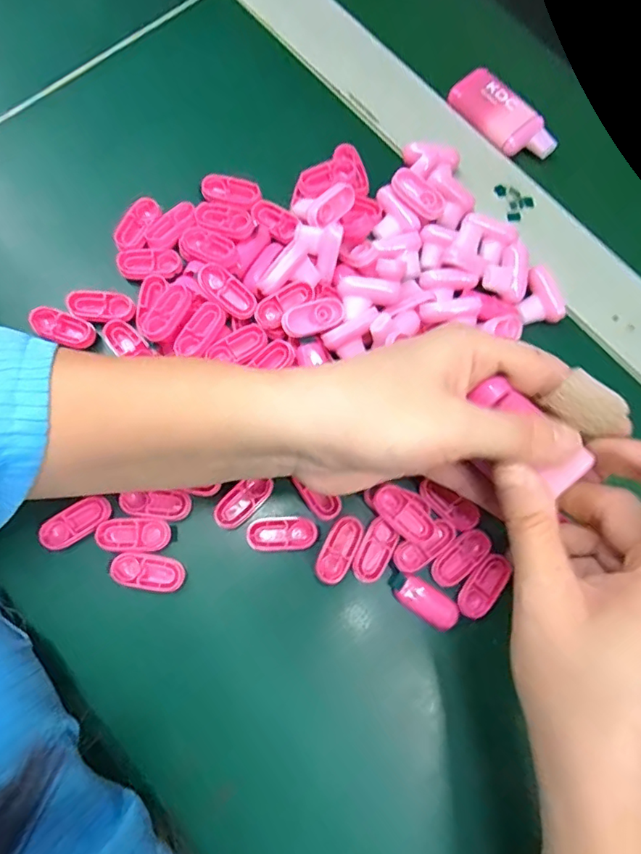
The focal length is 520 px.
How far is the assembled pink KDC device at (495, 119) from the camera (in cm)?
33.4
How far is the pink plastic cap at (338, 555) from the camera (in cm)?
25.9
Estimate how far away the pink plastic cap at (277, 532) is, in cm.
26.1
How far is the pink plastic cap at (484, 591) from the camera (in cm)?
25.8
